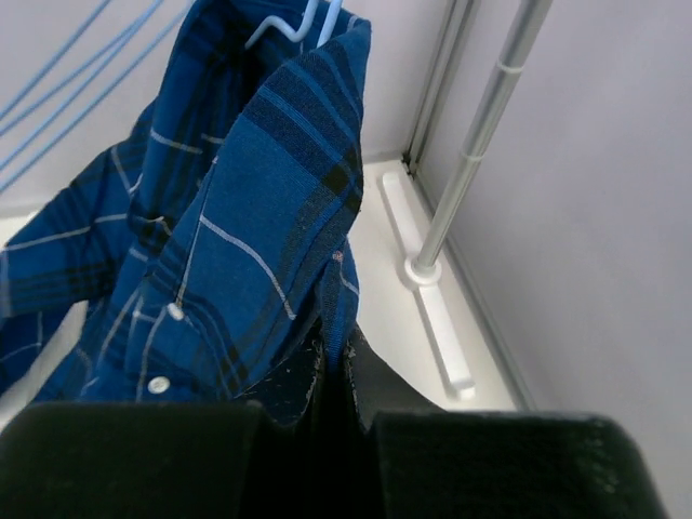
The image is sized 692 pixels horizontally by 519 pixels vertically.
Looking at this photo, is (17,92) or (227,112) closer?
(227,112)

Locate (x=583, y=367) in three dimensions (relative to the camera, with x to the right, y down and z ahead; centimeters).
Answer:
(26.3, 11.5, 46.5)

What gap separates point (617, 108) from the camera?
1.219ft

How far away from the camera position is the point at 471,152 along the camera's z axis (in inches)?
15.70

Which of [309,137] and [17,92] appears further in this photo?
[17,92]

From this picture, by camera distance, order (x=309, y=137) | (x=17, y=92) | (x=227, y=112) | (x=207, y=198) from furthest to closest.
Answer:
1. (x=17, y=92)
2. (x=227, y=112)
3. (x=207, y=198)
4. (x=309, y=137)

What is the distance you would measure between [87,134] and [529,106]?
22.29 inches

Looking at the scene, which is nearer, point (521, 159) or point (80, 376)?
point (80, 376)

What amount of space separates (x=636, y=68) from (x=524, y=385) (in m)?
0.39

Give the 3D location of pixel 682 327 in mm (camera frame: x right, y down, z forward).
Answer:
(282, 53, 351)

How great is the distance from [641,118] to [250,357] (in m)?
0.38

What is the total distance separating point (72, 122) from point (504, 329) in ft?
2.12

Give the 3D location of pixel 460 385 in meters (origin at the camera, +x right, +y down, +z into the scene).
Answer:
(0.144, 0.154, 0.532)

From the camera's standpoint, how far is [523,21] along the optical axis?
11.54 inches

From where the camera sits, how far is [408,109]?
700 millimetres

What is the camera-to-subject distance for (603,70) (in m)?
0.38

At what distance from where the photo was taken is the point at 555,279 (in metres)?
0.49

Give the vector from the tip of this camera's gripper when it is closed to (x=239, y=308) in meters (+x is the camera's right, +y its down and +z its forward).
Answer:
(-0.035, -0.004, 0.006)

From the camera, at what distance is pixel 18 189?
2.017 feet

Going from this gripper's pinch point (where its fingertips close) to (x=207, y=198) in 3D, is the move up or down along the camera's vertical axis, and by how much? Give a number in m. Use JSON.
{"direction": "up", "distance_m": 0.041}

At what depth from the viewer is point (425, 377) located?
0.55 m

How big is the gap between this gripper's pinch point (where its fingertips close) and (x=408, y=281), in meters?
0.47

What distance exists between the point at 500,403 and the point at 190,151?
49.4 cm

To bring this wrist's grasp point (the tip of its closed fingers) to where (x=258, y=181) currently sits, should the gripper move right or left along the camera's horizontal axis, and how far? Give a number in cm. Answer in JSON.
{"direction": "left", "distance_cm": 2.2}

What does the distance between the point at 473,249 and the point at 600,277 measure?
230 millimetres

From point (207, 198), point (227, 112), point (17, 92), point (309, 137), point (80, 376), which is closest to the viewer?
point (309, 137)

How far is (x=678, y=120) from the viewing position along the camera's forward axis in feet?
1.07
